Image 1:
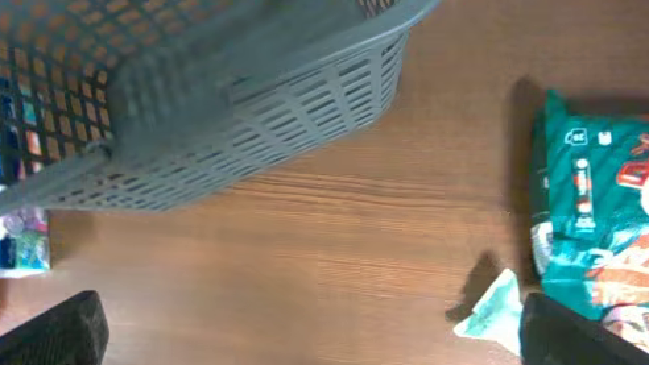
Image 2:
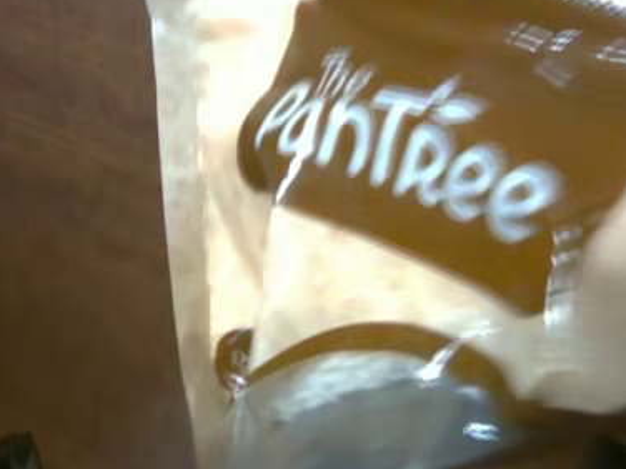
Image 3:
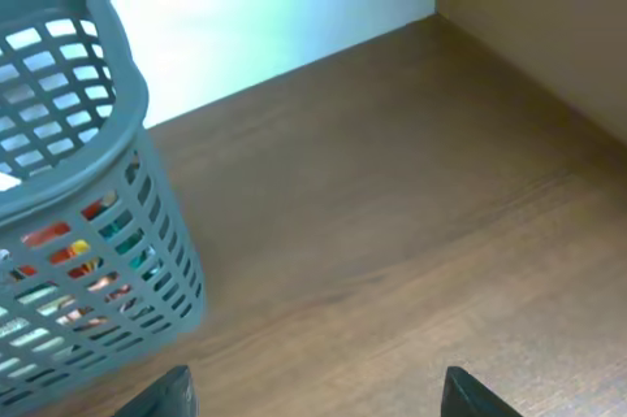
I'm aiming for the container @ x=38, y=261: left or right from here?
left

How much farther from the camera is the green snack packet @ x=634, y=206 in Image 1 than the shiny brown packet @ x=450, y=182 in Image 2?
12.0 in

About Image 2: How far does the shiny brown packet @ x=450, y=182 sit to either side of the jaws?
right 0.8 in

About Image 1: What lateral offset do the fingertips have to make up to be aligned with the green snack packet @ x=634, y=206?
right 11.3 in

